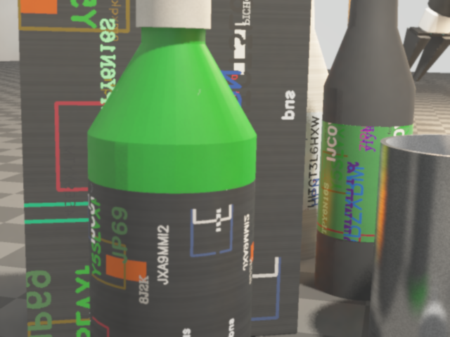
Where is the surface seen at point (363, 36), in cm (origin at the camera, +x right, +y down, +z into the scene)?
(8.8, -8.3, 43.7)

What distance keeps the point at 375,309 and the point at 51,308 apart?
0.570ft

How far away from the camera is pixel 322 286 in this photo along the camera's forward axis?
469mm

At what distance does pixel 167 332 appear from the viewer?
26.7cm

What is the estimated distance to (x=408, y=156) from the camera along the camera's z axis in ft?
1.119

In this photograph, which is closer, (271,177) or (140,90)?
(140,90)

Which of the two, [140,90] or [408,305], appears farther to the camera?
[408,305]

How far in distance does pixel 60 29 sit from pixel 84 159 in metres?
0.066

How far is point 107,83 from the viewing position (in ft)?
1.154

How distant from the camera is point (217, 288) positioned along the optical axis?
0.270m

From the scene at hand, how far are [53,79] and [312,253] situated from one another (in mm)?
272

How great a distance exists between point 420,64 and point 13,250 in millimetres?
943

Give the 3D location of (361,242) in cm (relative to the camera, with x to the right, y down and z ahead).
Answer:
(8.8, 4.8, 44.8)

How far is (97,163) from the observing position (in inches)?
10.57

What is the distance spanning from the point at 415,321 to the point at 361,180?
0.382ft

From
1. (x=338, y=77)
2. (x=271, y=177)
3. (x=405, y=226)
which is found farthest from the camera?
(x=338, y=77)

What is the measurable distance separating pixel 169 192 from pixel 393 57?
0.763 ft

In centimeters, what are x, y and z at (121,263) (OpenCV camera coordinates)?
(-4.0, 3.7, 26.6)

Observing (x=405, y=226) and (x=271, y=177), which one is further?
(x=271, y=177)

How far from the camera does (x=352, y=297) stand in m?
0.455

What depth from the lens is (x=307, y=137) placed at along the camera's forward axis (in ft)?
1.703

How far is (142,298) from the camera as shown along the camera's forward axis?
10.44 inches

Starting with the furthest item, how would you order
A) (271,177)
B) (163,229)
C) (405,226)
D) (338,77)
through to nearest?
(338,77) > (271,177) > (405,226) > (163,229)
